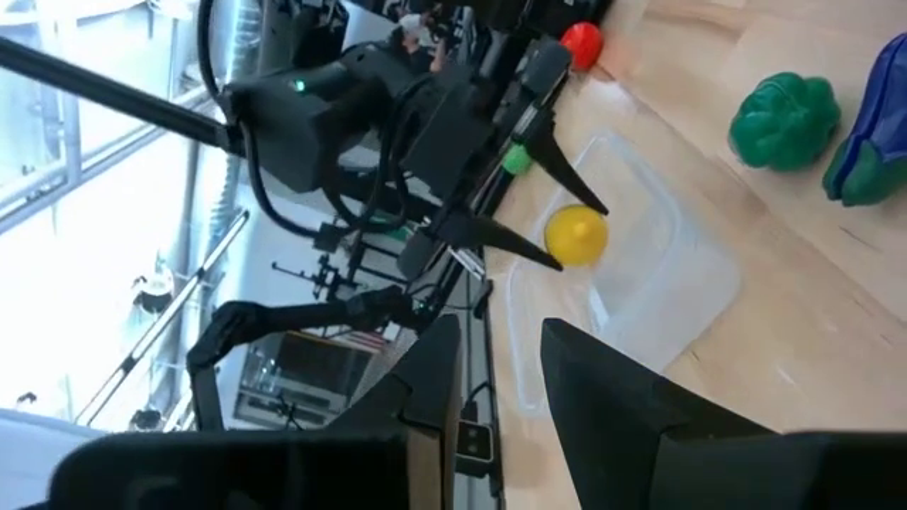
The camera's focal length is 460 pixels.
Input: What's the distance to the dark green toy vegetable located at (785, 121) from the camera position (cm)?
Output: Approximately 22.8 centimetres.
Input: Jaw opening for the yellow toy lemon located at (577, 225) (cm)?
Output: Approximately 4.1 centimetres.
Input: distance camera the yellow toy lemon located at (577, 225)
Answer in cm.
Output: Approximately 29.8 centimetres.
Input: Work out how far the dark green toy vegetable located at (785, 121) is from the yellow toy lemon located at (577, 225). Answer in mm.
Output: Approximately 121 millimetres.
